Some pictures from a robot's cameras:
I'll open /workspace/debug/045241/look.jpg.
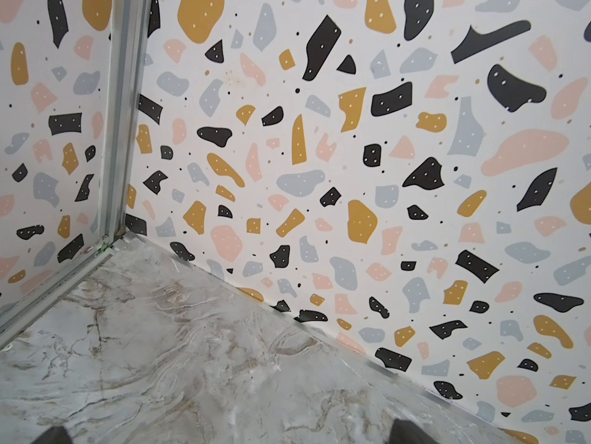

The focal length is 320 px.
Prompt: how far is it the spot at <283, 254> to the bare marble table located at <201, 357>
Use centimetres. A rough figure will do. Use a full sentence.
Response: The real-world distance between the spot at <283, 254> and the bare marble table located at <201, 357> is approximately 20 cm.

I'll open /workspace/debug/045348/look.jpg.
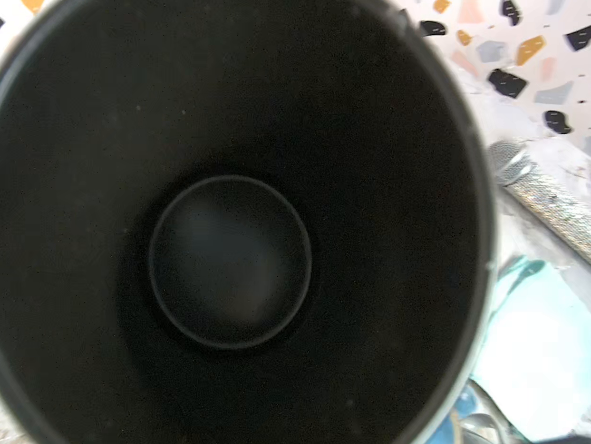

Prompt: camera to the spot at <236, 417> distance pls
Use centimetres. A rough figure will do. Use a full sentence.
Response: The distance from the camera to the spot at <236, 417> is 7 cm.

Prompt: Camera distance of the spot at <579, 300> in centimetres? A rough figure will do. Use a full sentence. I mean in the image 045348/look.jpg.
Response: The depth at the spot at <579, 300> is 45 cm.

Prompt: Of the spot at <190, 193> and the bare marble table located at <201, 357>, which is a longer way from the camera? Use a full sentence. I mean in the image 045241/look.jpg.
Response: Of the spot at <190, 193> and the bare marble table located at <201, 357>, the one with the larger depth is the spot at <190, 193>.

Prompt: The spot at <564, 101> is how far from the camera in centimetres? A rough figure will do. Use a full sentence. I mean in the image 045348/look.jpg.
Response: From where the picture was taken, the spot at <564, 101> is about 62 cm away.

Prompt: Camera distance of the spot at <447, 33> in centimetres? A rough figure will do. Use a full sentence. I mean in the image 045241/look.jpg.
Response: Along the camera's viewing axis, the spot at <447, 33> is 39 cm out.

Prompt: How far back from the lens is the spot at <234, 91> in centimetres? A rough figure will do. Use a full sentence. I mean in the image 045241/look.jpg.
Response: The camera is separated from the spot at <234, 91> by 43 cm.

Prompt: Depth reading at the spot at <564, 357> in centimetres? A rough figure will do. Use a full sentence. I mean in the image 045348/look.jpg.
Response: The spot at <564, 357> has a depth from the camera of 42 cm.

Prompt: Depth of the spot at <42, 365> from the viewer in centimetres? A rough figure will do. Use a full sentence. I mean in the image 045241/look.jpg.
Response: The distance between the lens and the spot at <42, 365> is 29 cm.

